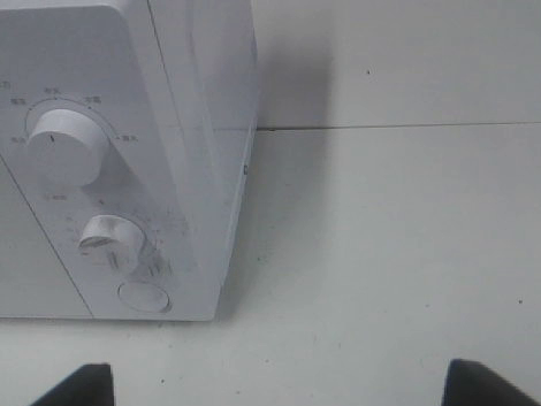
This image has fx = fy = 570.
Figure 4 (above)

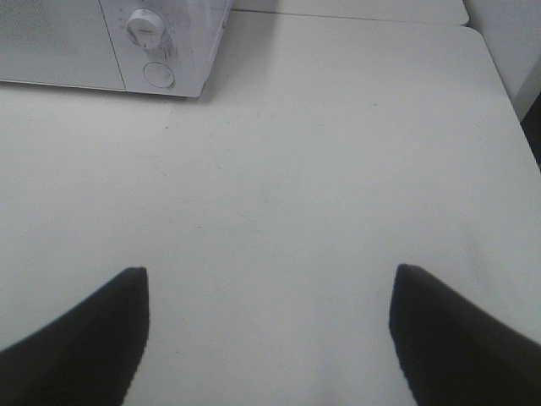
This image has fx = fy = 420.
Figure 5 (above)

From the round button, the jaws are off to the right as seen in the photo.
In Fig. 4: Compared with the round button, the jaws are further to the right in the image.
